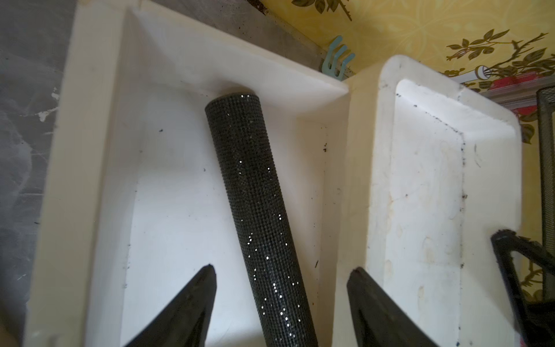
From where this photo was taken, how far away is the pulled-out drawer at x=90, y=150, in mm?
70 millimeters
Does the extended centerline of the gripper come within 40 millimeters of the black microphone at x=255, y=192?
Yes
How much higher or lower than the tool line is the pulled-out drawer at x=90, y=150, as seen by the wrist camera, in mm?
Up by 62 millimeters
